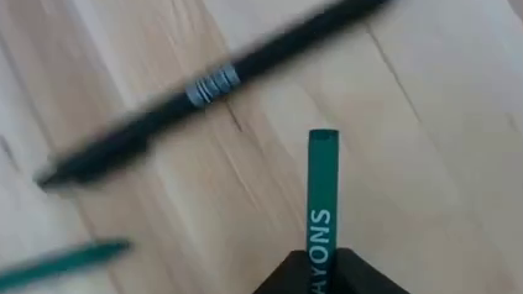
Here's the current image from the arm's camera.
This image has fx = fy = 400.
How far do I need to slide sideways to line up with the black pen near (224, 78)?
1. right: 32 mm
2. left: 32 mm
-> 2.
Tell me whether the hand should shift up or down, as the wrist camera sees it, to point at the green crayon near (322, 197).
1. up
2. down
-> 1.
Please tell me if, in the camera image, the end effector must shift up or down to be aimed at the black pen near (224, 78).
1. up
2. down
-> 1.
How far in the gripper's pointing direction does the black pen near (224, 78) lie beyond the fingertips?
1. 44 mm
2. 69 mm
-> 1.
